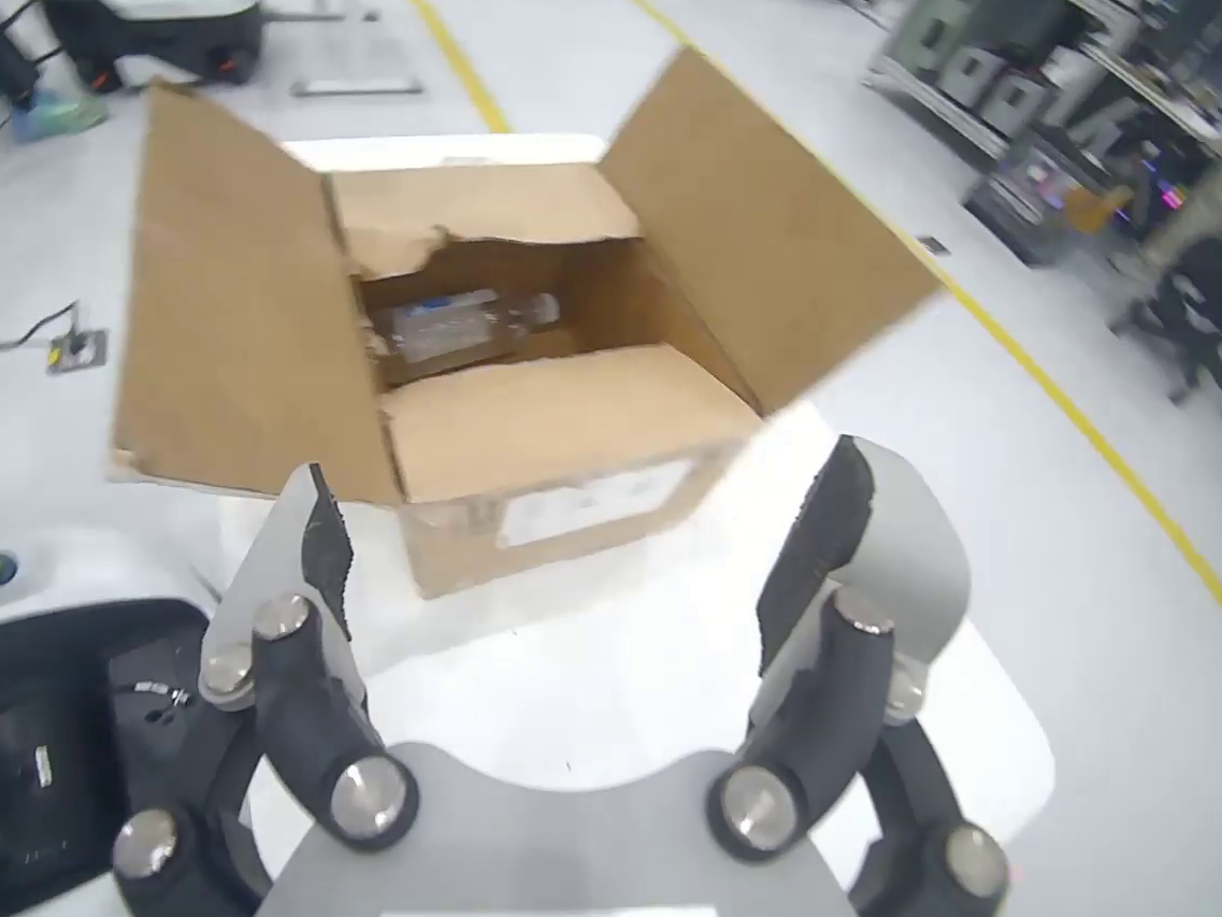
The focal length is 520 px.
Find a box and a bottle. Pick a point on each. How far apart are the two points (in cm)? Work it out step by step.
Box: at (710, 269), depth ≈ 36.4 cm
Bottle: at (444, 332), depth ≈ 45.4 cm
Difference across the image ≈ 21.3 cm
Depth difference = 45.4 - 36.4 = 9.0 cm
Distance = sqrt(difference across the image^2 + depth difference^2) = sqrt(21.3^2 + 9.0^2) = 23.1 cm
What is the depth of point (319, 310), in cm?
29.1
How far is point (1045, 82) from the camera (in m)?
2.298
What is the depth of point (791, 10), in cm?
355.7
